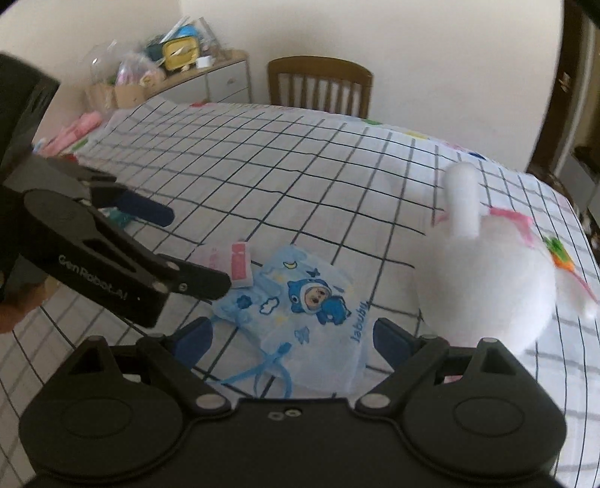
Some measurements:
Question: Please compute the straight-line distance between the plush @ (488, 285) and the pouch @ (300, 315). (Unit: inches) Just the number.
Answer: 4.7

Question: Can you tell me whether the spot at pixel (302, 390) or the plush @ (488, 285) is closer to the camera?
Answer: plush @ (488, 285)

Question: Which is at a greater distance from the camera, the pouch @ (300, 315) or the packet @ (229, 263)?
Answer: packet

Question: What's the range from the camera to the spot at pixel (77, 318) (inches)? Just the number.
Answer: 7.3

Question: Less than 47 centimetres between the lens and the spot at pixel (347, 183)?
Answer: yep

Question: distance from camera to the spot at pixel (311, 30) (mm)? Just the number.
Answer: 830

